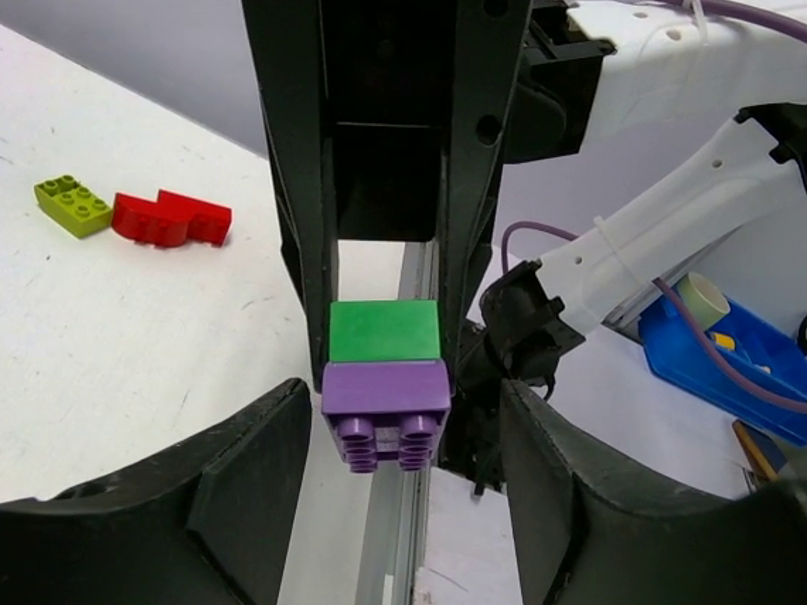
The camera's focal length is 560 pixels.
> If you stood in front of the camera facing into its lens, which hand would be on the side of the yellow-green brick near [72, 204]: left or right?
right
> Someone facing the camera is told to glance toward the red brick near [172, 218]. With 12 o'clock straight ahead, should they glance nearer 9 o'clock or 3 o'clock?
3 o'clock
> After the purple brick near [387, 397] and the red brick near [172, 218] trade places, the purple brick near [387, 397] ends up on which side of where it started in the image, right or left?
left
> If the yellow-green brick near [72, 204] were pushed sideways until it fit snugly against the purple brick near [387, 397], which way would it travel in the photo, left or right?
right
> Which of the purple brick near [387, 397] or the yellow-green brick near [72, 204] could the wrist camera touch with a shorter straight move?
the purple brick
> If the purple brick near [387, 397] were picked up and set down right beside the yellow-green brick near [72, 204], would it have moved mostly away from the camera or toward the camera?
away from the camera
